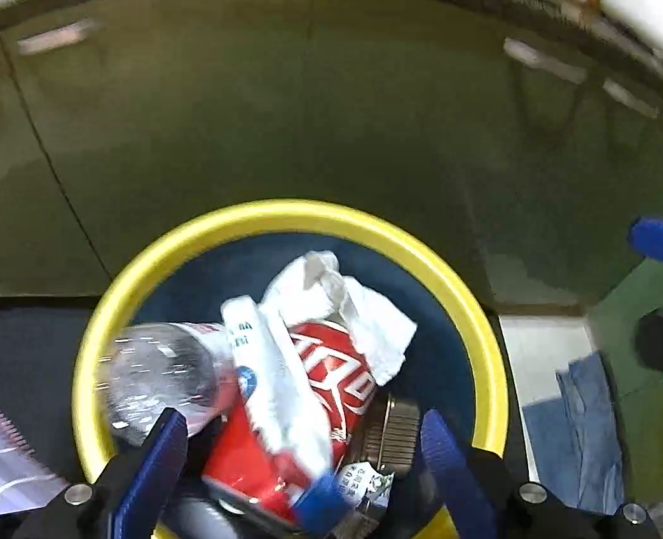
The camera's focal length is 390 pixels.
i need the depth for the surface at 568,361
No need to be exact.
1016 millimetres.
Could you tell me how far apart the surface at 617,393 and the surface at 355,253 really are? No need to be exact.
1129 millimetres.
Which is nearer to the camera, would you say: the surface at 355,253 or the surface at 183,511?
The surface at 183,511.
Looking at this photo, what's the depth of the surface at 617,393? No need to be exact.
904 millimetres.
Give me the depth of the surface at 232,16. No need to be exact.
369 millimetres.
